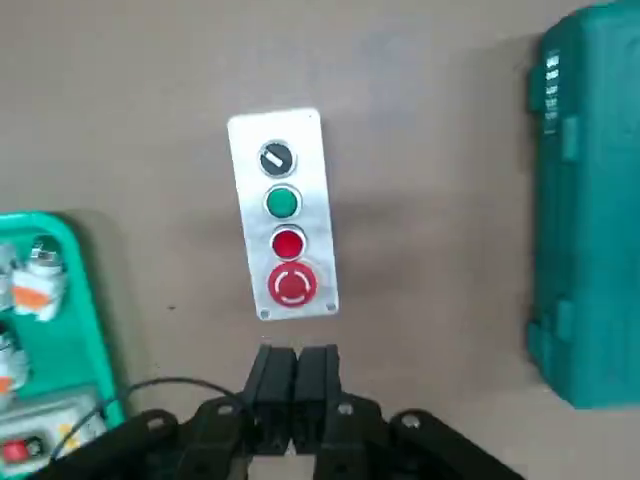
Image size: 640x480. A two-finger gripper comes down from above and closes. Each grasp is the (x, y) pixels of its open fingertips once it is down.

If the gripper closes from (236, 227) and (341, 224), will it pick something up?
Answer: Yes

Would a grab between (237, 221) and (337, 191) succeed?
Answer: Yes

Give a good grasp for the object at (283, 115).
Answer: [[235, 222], [340, 211]]

